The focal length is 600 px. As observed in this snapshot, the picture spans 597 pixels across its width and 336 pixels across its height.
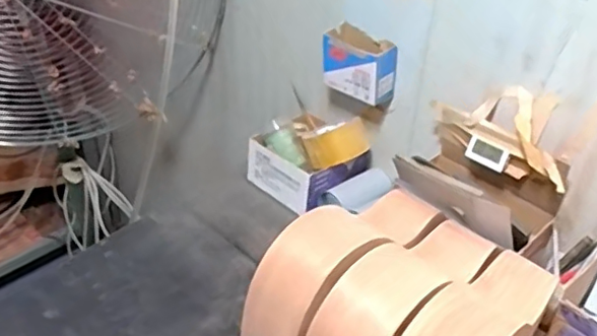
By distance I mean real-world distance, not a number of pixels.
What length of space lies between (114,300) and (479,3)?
0.637 m

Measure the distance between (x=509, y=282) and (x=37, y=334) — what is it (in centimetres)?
60.1

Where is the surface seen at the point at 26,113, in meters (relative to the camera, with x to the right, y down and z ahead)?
(-0.532, -0.107, 1.176)

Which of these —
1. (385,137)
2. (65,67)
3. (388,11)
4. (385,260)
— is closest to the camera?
(385,260)

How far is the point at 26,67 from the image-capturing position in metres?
1.103

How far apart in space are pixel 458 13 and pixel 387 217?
290 mm

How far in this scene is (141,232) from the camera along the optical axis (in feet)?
3.071

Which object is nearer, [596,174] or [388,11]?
[596,174]

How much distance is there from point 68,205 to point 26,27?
2.355ft

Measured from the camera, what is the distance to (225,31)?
3.787 feet

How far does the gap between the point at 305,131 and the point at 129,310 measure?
0.421m

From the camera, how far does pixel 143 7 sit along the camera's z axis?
114.1 centimetres

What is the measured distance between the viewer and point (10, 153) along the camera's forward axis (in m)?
1.757

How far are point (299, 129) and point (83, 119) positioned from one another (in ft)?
1.640

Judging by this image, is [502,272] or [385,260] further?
[502,272]

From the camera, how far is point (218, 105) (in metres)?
1.301

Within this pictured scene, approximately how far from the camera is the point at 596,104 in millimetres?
704

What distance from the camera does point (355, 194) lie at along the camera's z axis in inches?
40.03

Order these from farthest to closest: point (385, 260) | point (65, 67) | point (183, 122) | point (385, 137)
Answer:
point (183, 122) → point (65, 67) → point (385, 137) → point (385, 260)

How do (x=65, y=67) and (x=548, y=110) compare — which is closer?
(x=548, y=110)

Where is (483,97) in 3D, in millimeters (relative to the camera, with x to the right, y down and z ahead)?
(249, -94, 801)

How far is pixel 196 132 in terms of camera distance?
1.400 metres

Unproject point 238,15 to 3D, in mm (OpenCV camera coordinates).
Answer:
(-113, -284, 1116)
